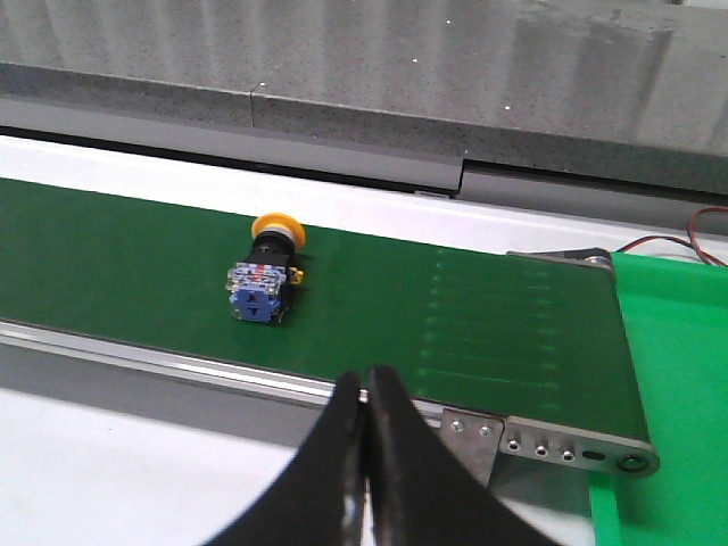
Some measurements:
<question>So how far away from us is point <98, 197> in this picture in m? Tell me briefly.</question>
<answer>0.457 m or so.</answer>
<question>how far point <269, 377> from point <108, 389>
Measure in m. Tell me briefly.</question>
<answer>I get 0.130 m.</answer>
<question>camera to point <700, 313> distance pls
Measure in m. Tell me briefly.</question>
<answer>It's roughly 0.481 m from the lens.</answer>
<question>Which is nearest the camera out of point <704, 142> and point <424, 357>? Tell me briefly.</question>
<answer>Point <424, 357> is closest.</answer>
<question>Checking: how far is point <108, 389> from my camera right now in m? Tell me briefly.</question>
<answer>Estimated at 0.383 m.</answer>
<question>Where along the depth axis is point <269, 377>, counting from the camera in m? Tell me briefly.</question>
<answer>Looks like 0.329 m.</answer>
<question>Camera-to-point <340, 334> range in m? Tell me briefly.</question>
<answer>0.352 m from the camera.</answer>
